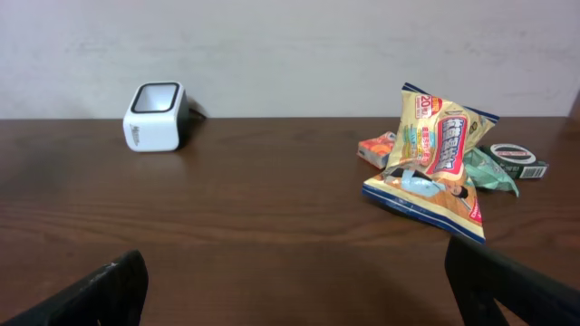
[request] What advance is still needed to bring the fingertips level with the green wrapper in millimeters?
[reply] About 262 mm.
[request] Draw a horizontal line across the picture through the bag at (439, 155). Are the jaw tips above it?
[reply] No.
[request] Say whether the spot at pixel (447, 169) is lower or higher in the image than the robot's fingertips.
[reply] The spot at pixel (447, 169) is higher in the image.
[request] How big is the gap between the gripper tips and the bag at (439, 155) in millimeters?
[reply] I estimate 320 mm.
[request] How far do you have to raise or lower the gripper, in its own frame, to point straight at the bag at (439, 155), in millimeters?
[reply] It's 68 mm down.
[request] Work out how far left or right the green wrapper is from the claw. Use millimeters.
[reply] I'd say 257 mm right.
